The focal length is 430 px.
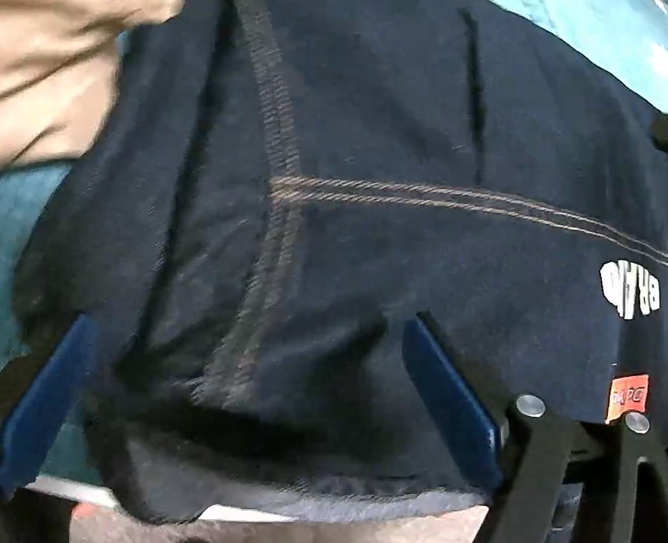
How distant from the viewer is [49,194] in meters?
0.128

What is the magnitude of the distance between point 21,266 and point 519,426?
0.481 feet

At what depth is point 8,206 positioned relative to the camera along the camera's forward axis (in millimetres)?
120

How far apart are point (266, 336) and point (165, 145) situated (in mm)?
76

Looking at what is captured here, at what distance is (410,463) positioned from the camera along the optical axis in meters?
0.145

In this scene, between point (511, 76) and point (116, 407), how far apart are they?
234 millimetres

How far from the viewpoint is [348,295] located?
14.8cm

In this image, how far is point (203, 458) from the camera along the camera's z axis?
119mm

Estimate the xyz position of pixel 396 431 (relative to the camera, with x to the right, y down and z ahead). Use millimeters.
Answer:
(23, 56, 143)

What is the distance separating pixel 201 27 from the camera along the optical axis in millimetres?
157

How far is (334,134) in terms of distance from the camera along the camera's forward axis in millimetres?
162

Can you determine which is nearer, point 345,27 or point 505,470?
point 505,470

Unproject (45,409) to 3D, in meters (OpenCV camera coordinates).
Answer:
(-0.058, 0.032, 0.072)

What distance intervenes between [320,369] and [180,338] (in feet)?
0.150

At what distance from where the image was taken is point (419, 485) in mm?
148

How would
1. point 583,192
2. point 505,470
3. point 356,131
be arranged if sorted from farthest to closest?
point 583,192
point 356,131
point 505,470

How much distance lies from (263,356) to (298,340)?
13 mm

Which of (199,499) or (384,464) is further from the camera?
(384,464)

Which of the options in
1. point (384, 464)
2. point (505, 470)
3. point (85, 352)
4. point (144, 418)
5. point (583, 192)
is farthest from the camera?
point (583, 192)

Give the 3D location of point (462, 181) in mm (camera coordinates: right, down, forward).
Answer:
(56, -36, 176)

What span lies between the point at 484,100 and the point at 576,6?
1.175 ft

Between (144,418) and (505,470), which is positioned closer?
(505,470)

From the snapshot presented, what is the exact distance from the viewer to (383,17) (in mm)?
177
